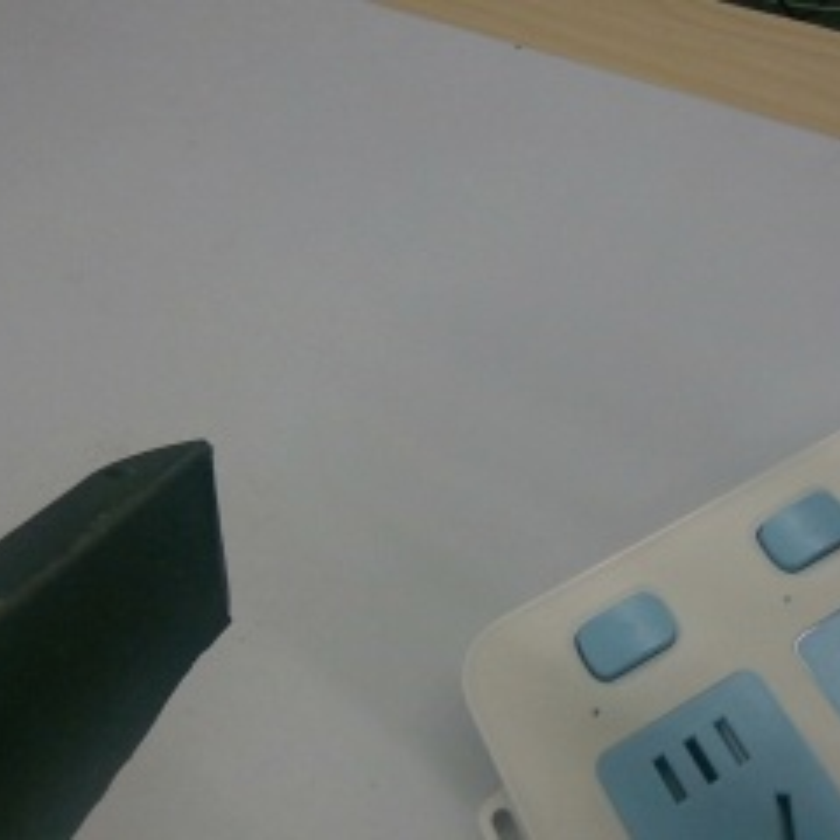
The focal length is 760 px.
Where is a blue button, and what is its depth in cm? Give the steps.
Position in the image: (806, 533)
Edge pixels: (793, 507), (821, 555)
Size in the image = √((821 − 793)² + (555 − 507)²) = 56 px
True size ≈ 1.1 cm
Depth = focal length × true size / size in the image = 760 × 1.1 / 56 = 14.9 cm
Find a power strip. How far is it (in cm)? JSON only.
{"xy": [754, 687], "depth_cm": 13.7}
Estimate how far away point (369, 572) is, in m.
0.190
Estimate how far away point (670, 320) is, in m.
0.225
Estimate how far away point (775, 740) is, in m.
0.132
